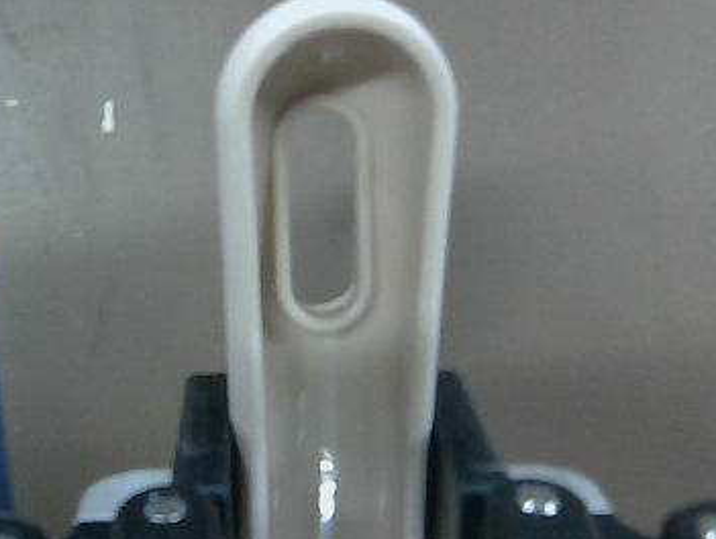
Checking: how far is pixel (670, 133) from my camera right now?

Somewhere near 245 millimeters.

Seen from the camera, which is farther off, pixel (392, 499) or pixel (147, 164)?

Pixel (147, 164).

How far away does pixel (198, 203) sit from the point where this was shot?

The camera is 228 millimeters from pixel (198, 203).

